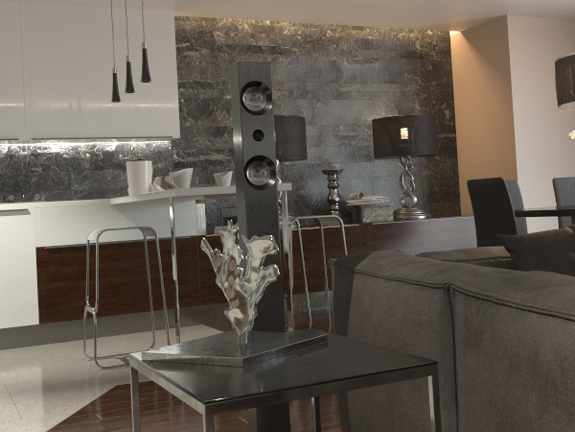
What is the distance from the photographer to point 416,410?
80.3 inches

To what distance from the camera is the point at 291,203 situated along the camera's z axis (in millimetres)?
7679

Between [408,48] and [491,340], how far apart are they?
6.82 metres

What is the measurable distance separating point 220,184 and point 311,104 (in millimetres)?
2704

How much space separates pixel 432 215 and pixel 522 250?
5.55 m

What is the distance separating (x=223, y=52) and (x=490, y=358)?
6148 millimetres

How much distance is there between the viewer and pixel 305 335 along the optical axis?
6.33ft

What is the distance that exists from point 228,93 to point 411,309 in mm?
5589

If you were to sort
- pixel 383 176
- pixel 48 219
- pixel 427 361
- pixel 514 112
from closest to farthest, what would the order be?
pixel 427 361, pixel 48 219, pixel 514 112, pixel 383 176

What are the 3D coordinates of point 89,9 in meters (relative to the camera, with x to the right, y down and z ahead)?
(-1.51, -1.60, 6.71)

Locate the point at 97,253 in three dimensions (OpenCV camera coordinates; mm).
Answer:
(-1085, 213, 5097)

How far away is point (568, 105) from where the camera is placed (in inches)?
207

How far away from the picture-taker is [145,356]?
6.15 ft

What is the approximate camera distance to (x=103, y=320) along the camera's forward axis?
6.42 metres

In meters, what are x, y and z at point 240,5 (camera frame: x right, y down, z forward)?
(-0.38, -1.69, 6.81)

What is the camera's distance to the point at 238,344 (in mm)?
1884

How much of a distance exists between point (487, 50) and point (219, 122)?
2.59 metres

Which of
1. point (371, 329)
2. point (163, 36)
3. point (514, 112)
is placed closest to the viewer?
point (371, 329)

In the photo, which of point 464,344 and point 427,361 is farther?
point 464,344

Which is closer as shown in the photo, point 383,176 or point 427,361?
point 427,361

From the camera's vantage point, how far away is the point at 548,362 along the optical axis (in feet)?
4.64

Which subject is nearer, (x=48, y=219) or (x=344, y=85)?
(x=48, y=219)

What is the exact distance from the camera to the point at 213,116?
742 centimetres
